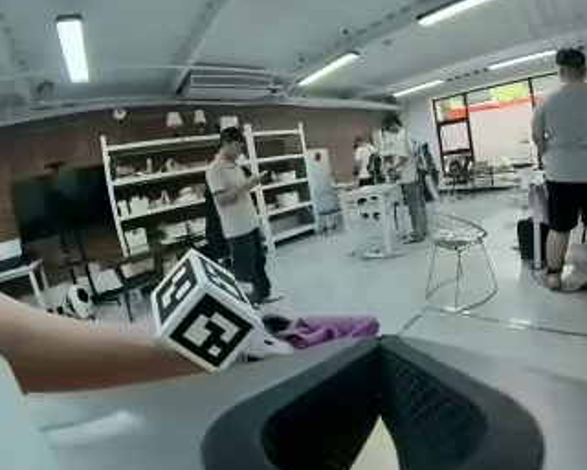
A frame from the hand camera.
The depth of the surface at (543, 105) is 1.2 m.
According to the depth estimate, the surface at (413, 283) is 2.3 m from the camera.
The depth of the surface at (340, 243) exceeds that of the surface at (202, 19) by 1.6 m.
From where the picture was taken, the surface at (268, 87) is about 4.1 m away.
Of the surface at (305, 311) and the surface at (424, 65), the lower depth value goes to the surface at (305, 311).
